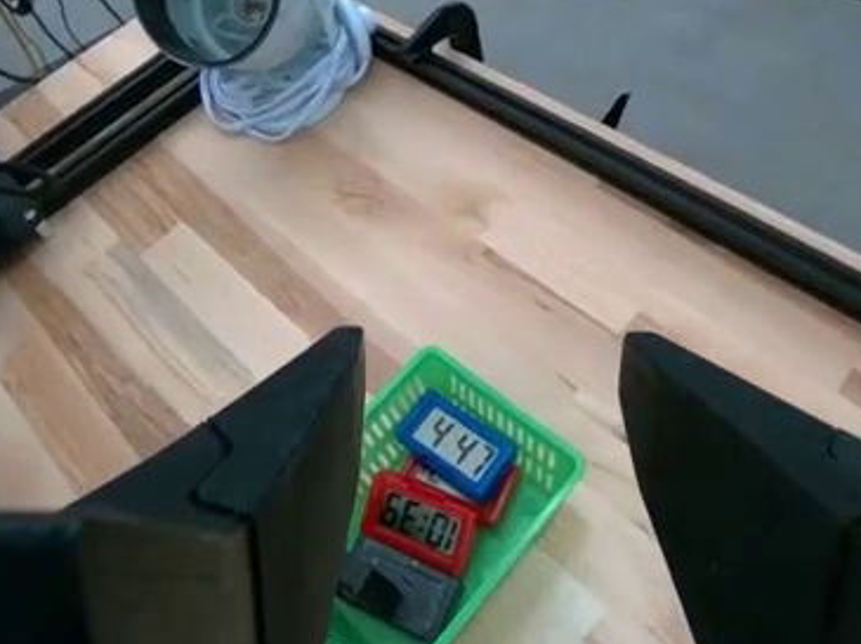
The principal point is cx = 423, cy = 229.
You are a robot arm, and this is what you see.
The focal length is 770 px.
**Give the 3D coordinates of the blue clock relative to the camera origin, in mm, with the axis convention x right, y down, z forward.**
(18, 117, 430)

